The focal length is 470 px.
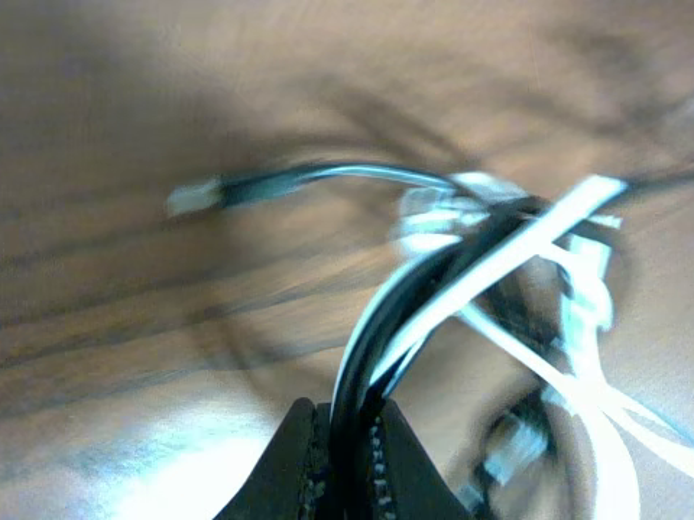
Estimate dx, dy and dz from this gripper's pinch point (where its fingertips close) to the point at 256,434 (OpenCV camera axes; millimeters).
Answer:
(-28, 22, 56)

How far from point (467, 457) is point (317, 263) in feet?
0.323

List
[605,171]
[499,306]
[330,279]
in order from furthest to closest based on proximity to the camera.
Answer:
[605,171]
[499,306]
[330,279]

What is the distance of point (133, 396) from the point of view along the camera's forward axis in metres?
0.136

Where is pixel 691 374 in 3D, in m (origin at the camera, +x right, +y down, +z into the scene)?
(0.191, 0.064, 0.258)

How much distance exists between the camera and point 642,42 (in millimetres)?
265

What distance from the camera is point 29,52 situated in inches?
5.21

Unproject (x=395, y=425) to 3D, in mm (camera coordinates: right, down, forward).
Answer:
(8, 28, 79)

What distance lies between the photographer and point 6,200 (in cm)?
12.7

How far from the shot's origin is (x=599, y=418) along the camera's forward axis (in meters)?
0.221

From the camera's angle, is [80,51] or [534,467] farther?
[534,467]

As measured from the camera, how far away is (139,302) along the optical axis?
5.48 inches

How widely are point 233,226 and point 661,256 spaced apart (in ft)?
0.762

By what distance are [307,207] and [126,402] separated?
84 millimetres

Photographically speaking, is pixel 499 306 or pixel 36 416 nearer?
pixel 36 416

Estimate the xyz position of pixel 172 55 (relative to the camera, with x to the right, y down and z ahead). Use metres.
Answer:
(-0.056, -0.066, 0.150)

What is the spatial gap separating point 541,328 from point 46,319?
0.186 meters

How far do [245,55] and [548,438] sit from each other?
197 millimetres

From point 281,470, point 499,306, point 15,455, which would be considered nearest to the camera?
point 281,470

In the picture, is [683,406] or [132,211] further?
[683,406]

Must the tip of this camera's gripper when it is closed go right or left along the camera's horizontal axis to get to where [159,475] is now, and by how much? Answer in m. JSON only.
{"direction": "left", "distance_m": 0.054}

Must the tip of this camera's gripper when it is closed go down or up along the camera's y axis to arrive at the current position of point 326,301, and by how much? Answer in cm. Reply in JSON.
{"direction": "up", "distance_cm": 1.9}

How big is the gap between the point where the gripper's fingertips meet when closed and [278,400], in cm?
6.5

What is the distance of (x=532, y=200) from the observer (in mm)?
215

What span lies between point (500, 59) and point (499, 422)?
0.526 feet

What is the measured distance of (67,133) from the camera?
135 mm

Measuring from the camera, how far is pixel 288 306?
0.159 metres
